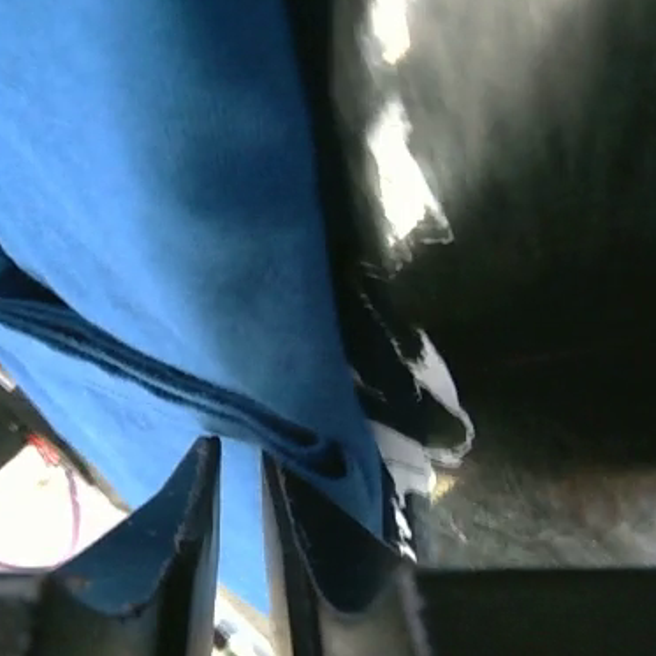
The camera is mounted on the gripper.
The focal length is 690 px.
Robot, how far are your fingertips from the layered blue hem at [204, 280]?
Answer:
About 5.7 centimeters straight-line.
